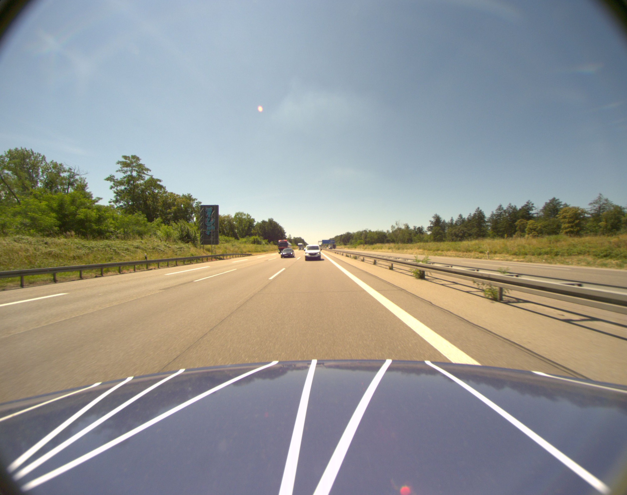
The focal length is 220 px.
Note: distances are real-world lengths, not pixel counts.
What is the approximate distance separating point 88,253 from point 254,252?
38.5 m

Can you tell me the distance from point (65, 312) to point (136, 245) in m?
19.5

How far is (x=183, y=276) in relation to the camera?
14.1m

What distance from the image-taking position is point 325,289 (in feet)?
27.7

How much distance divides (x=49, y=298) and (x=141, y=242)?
17751 mm

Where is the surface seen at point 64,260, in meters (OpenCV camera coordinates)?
(-16.64, 0.73, 14.63)

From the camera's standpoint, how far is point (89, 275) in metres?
14.6

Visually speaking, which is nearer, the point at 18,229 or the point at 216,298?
the point at 216,298

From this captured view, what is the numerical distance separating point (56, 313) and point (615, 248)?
37.4 meters

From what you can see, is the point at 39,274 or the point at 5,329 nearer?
the point at 5,329

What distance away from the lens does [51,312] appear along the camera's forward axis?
6.38 meters

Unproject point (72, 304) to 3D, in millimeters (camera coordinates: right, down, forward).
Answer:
(-8031, 1807, 7293)

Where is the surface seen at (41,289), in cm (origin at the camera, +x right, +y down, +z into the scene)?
(-1311, 190, 1058)

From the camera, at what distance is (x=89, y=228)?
69.0 feet

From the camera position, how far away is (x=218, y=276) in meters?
13.6

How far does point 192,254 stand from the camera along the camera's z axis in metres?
27.7

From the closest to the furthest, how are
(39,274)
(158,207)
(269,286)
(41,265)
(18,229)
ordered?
(269,286) < (39,274) < (41,265) < (18,229) < (158,207)

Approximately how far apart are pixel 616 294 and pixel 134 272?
86.1ft

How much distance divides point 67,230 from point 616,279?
3988 centimetres

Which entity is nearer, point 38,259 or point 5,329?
point 5,329

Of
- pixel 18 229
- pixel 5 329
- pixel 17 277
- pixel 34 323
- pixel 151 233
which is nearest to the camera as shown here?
pixel 5 329

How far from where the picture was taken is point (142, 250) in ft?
73.3

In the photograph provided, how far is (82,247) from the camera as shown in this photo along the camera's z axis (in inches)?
670
